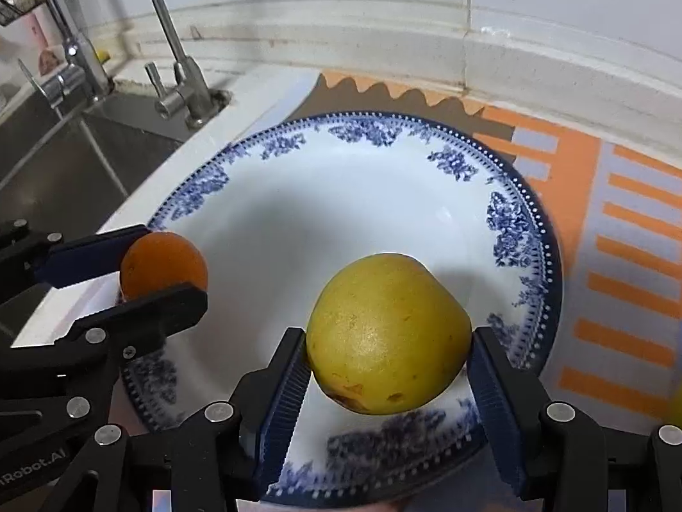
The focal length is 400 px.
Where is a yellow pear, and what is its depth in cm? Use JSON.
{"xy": [387, 334], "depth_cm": 9.4}
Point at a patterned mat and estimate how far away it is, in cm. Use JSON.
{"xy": [639, 238], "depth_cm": 17.7}
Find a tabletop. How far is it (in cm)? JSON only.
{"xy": [639, 199], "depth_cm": 19.1}
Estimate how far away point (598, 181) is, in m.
0.202
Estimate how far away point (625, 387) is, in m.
0.133
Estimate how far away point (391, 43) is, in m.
0.276
